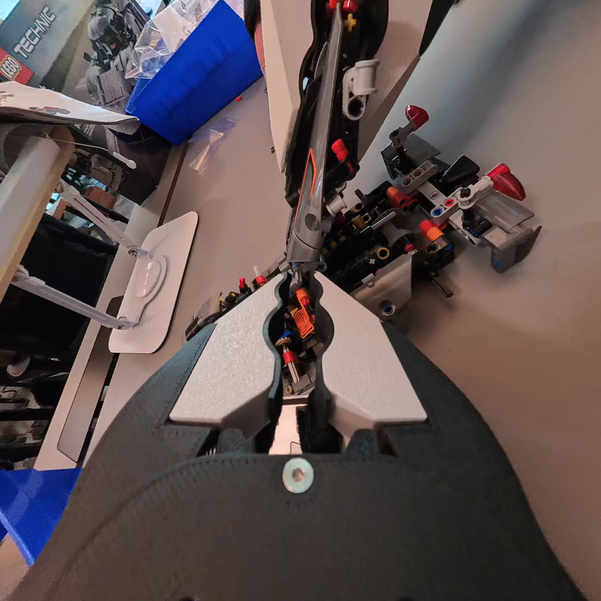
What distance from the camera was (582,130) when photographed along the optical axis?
0.153 m

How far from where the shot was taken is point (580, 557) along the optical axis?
0.104 metres

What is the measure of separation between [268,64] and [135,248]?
40.8 cm

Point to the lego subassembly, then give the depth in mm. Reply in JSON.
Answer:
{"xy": [317, 182], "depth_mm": 115}

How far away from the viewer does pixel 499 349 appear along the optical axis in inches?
5.54

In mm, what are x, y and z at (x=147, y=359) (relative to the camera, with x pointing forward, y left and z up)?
(339, 205, -79)

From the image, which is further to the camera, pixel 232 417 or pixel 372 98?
pixel 372 98

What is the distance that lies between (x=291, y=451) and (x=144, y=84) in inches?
29.09

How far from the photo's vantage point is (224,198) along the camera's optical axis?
14.45 inches

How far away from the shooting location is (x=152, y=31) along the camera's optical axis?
1.318ft

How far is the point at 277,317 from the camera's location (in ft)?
0.331

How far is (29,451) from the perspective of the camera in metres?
1.373

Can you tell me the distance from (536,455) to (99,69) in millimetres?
789

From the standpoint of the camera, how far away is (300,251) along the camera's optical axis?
0.134 meters

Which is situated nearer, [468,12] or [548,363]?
[548,363]

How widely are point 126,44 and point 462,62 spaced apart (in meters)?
0.667

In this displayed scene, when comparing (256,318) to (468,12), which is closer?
(256,318)

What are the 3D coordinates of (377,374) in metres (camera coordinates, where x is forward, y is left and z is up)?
(0.075, -0.023, -0.022)

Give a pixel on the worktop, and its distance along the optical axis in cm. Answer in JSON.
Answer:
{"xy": [487, 357], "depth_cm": 14.2}
